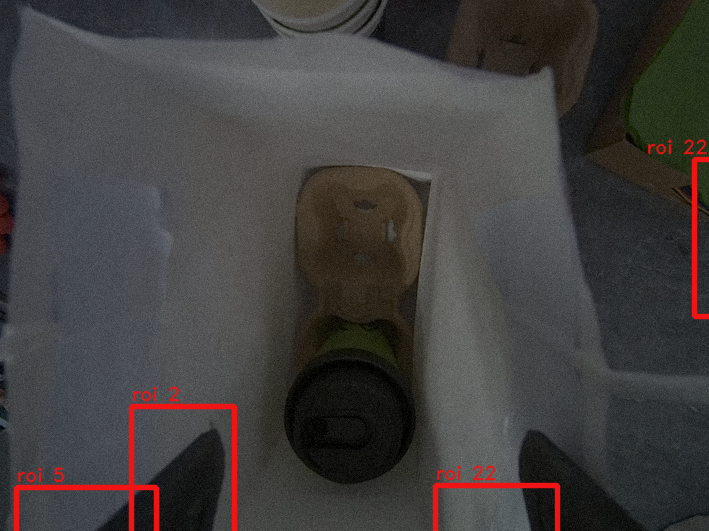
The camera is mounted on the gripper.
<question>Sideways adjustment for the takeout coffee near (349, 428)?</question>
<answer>Left: 0.011 m</answer>
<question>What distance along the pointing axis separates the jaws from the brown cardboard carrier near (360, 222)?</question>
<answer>~0.246 m</answer>
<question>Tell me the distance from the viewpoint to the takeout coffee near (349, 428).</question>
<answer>~0.229 m</answer>
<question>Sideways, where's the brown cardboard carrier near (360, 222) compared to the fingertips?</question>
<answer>Left: 0.006 m</answer>
